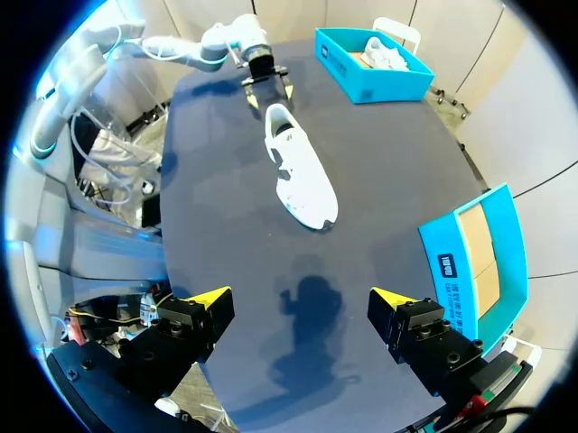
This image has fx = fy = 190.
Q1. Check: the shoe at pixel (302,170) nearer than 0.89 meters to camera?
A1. Yes.

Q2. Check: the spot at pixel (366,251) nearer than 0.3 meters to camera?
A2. No.

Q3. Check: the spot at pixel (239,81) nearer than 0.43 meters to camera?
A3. No.

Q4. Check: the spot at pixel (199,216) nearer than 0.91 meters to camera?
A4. Yes.

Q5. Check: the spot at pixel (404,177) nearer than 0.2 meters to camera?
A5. No.

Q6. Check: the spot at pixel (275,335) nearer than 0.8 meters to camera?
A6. Yes.

